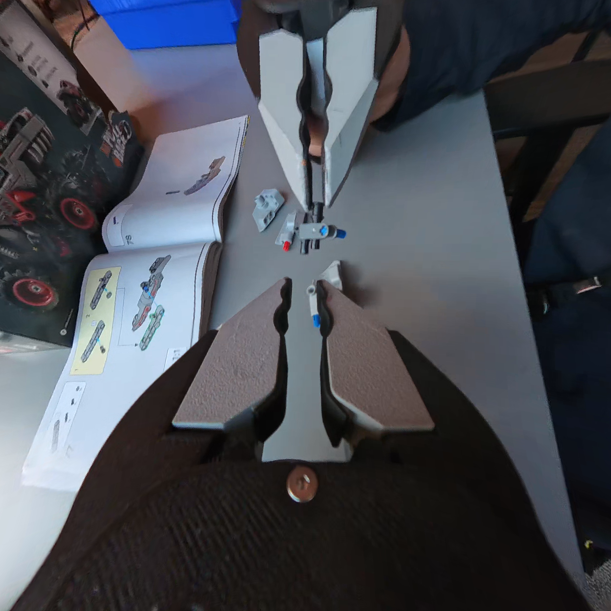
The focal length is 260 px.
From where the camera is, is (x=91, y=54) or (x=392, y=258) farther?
(x=91, y=54)

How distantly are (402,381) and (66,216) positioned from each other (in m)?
0.31

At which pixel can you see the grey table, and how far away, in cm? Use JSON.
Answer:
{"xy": [413, 297], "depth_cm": 18.2}

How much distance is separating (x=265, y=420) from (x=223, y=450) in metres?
0.01

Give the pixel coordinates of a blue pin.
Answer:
[317,321]

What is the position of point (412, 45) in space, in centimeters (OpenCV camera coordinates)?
(8.5, -20.6, 20.3)

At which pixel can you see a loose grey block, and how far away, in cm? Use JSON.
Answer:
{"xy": [268, 209], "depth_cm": 24.4}

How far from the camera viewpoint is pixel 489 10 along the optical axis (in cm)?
20.7

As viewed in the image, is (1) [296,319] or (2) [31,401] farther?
(2) [31,401]

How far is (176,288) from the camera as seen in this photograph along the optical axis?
0.686 ft

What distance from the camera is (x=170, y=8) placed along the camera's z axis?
15.17 inches

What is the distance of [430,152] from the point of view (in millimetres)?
231

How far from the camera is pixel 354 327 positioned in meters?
0.10

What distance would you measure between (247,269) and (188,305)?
2.22 inches

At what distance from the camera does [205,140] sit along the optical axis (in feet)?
1.03

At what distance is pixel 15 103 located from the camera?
0.20m

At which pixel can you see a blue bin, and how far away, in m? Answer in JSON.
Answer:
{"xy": [165, 23], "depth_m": 0.408}

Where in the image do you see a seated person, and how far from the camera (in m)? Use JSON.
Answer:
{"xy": [562, 297], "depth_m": 0.199}

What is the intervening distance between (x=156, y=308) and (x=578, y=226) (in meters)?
0.34

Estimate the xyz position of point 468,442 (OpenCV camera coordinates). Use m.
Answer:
(0.038, 0.032, 0.061)

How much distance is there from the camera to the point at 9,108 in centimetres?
19.8

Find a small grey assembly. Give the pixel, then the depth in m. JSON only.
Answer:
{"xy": [311, 232], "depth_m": 0.135}

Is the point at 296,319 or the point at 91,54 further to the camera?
the point at 91,54
